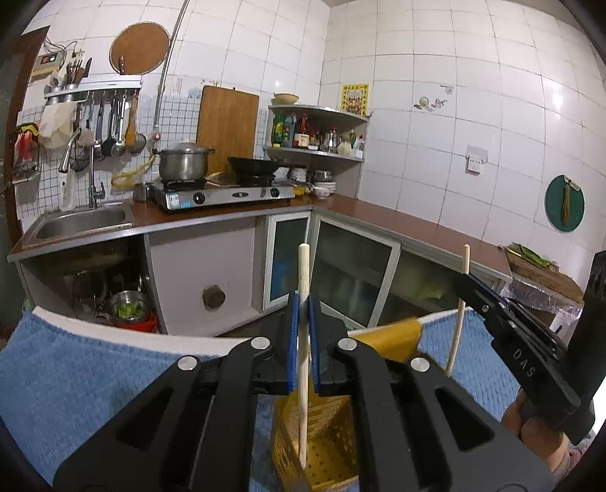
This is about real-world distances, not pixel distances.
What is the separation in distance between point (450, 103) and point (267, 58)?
1.344 m

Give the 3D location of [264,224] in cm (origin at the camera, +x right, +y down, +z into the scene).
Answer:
(-19.0, -8.2, 116.0)

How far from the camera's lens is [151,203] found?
1.000 metres

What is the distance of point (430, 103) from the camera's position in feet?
4.003

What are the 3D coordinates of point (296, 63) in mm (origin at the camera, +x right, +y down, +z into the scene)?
(-52, -1473, 1533)

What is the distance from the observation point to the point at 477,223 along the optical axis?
3.896 ft

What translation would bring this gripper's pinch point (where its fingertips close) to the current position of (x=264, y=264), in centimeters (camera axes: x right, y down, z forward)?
(-20.0, 8.9, 110.4)

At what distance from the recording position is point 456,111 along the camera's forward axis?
111.1 centimetres

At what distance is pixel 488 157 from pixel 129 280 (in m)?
2.224

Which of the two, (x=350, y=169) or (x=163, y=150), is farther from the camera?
(x=350, y=169)

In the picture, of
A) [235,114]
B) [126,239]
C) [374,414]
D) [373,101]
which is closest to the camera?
[374,414]

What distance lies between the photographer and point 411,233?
3.434 feet

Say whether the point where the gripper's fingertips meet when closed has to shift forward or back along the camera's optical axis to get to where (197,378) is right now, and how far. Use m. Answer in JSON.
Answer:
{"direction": "back", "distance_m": 0.069}

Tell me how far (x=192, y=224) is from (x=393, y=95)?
1587 mm

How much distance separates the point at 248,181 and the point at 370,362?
1.254 metres

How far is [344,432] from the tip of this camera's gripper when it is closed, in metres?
0.181

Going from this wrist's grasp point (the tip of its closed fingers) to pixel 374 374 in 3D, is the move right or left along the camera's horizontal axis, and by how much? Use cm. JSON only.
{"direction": "right", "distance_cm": 2.3}

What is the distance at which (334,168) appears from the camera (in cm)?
184.1

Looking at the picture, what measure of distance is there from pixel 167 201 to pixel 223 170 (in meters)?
0.701

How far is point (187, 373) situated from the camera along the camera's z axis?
0.060 metres

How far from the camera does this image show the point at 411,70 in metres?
1.229

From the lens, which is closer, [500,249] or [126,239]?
[126,239]

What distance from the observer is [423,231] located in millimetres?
1117

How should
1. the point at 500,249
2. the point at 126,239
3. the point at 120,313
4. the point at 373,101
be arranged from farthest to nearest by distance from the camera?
the point at 373,101, the point at 500,249, the point at 120,313, the point at 126,239

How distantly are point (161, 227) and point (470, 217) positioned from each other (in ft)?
5.445

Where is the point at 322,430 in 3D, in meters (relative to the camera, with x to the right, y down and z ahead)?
(0.021, 0.195, 0.182)
